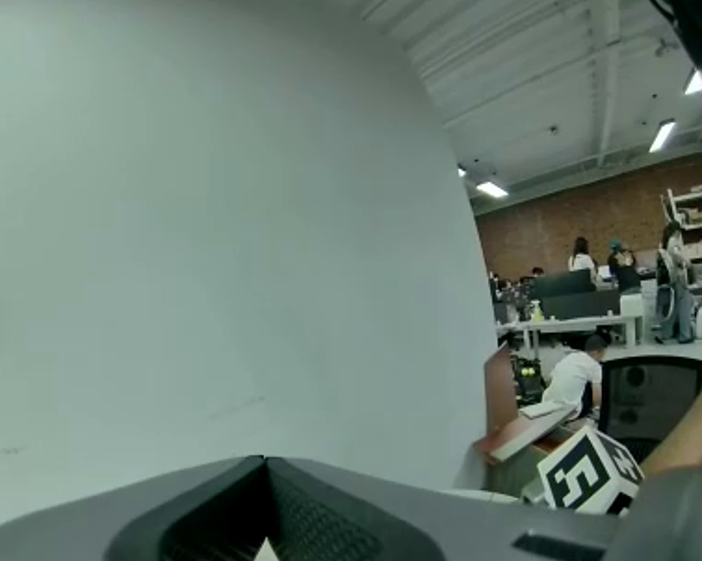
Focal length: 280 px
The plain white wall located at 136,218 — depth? Approximately 0.390m
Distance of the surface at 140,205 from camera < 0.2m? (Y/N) N
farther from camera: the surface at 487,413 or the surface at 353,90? The surface at 487,413
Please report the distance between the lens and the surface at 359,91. Approximately 1.032m
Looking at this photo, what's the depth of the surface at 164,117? Approximately 0.460m
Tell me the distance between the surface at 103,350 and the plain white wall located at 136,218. Approximately 0.236m
